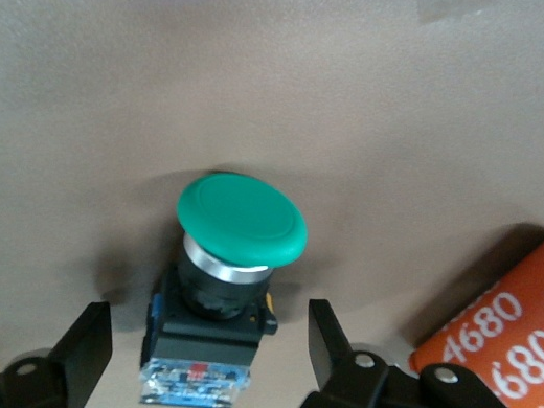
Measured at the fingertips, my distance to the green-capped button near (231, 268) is 62 mm.
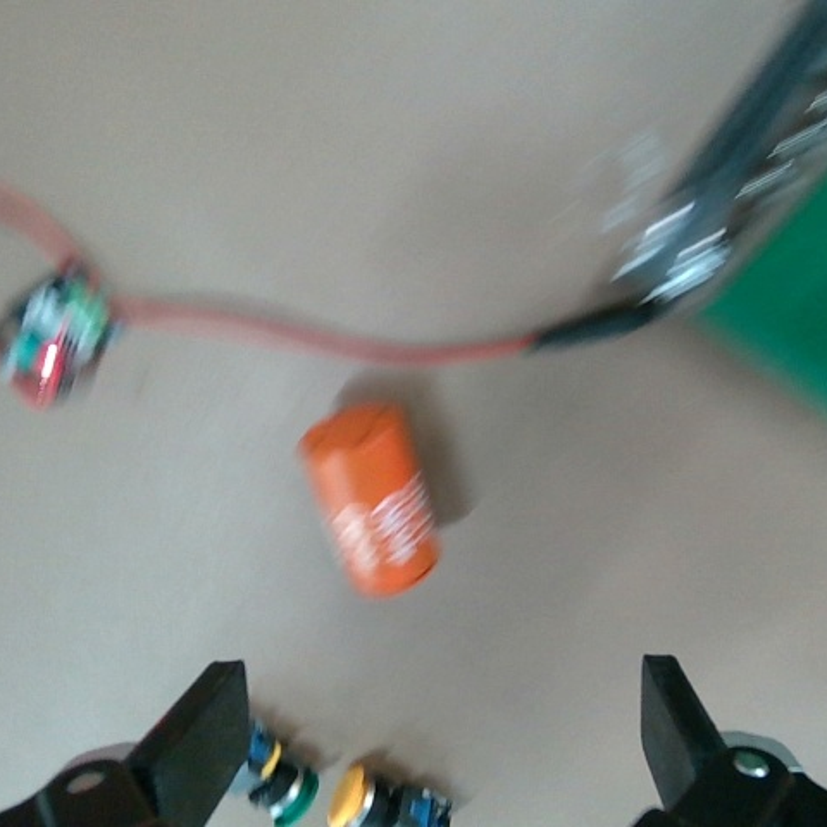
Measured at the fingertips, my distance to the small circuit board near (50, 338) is 253 mm.
